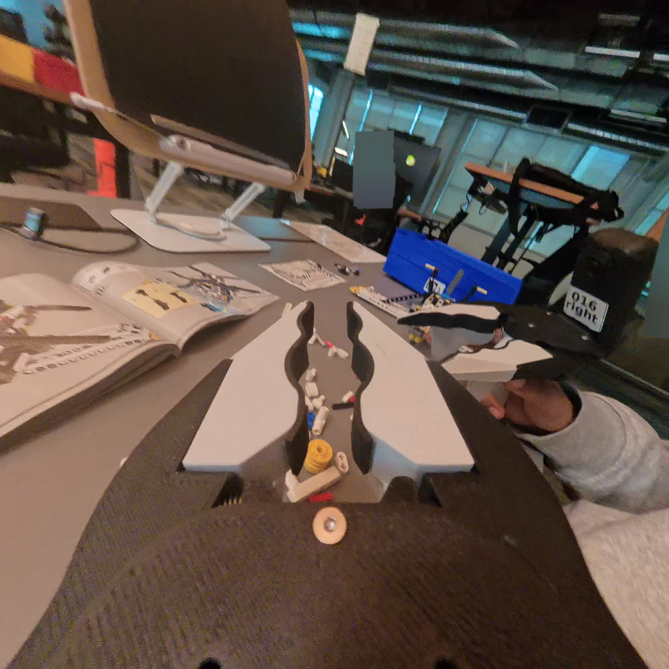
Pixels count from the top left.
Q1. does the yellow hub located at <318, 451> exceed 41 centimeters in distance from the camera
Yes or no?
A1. no

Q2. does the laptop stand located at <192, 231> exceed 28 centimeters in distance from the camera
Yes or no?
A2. yes

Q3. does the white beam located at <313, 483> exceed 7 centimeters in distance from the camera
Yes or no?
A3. yes

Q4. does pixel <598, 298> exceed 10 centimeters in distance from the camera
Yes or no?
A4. yes

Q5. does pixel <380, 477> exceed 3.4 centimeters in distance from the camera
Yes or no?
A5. yes

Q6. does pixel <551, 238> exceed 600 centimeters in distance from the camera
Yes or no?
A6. no

